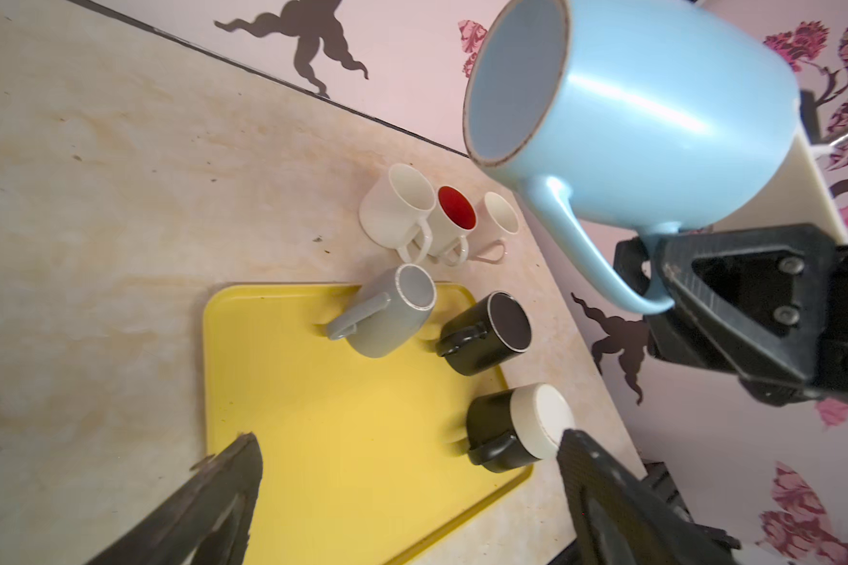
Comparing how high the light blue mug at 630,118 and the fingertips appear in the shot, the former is higher.
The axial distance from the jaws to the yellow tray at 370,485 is 0.13m.
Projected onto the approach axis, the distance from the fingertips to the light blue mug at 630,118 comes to 0.05m.
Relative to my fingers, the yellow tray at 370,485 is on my left.
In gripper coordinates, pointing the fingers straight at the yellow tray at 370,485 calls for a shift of 0.04m to the left and 0.23m down.
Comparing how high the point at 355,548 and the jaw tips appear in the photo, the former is lower.
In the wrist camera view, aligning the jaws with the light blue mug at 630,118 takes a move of 0.07m to the right and 0.08m up.
